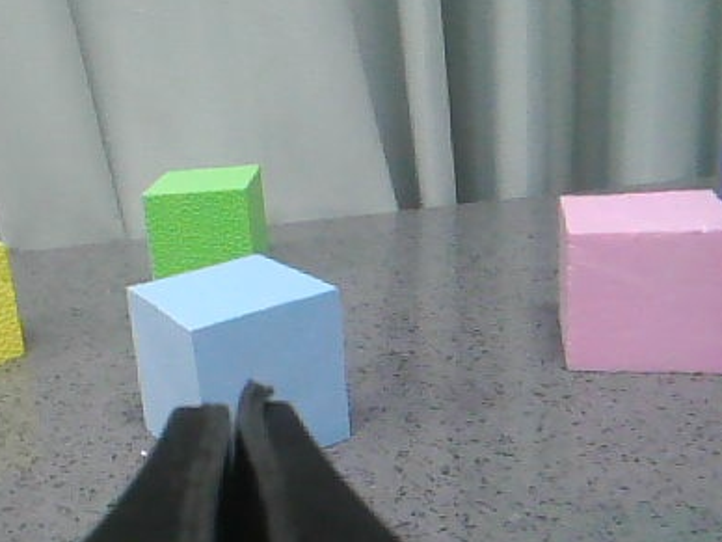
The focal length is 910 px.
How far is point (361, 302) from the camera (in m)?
0.481
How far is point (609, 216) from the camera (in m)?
0.375
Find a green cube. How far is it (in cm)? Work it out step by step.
Position in the image: (205, 213)
Endpoints: (148, 226), (262, 212)
Size in the image = √((262 - 148)² + (226 - 212)²) = 115 px
Physical size ≈ 6.7 cm
Depth = focal length × physical size / size in the image = 910 × 6.7 / 115 = 53.0 cm
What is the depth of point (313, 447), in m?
0.106
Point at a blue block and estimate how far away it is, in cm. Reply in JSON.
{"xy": [214, 328], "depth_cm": 30.6}
